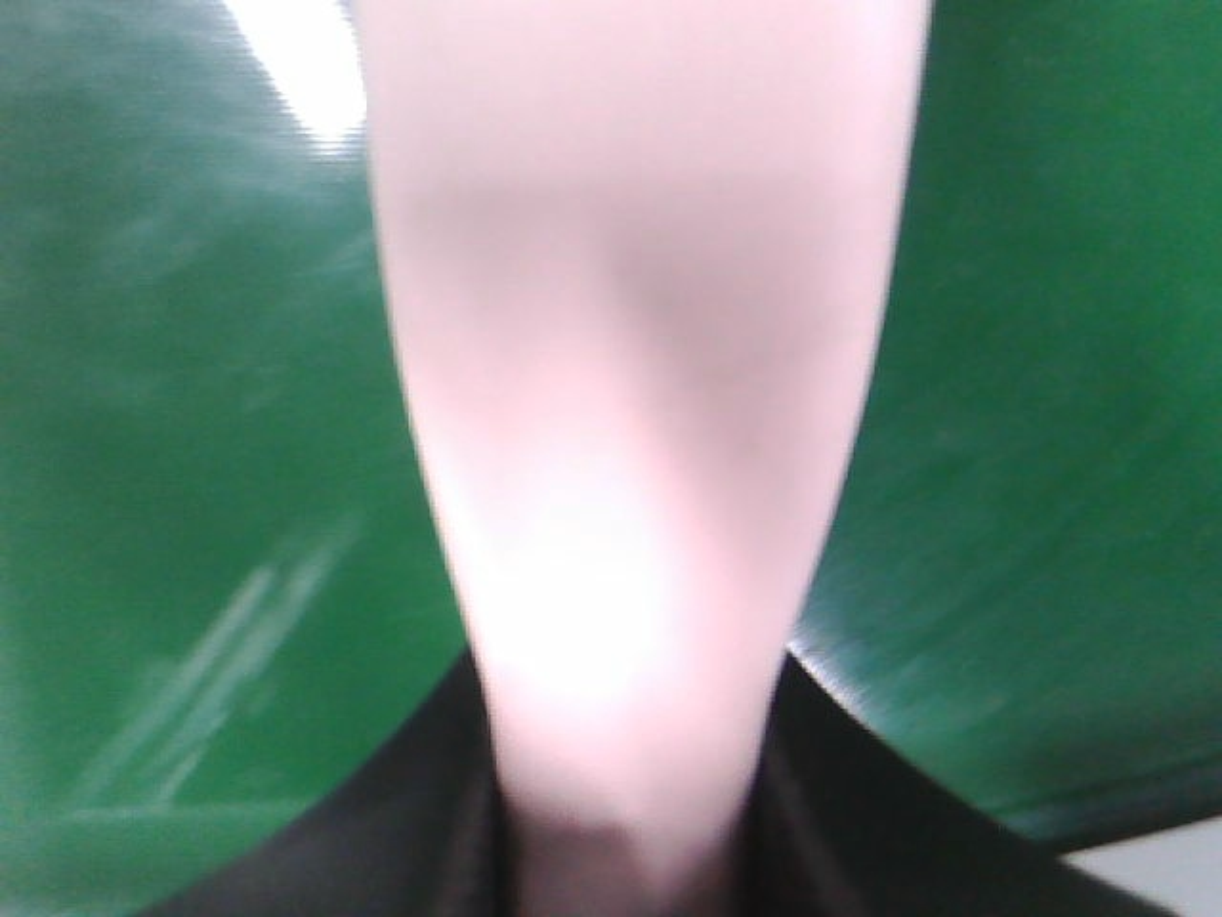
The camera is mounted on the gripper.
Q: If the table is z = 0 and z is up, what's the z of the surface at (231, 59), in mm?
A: 0 millimeters.
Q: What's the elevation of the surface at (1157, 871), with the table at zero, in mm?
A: 18 millimeters.
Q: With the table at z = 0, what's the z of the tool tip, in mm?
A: 77 millimeters.
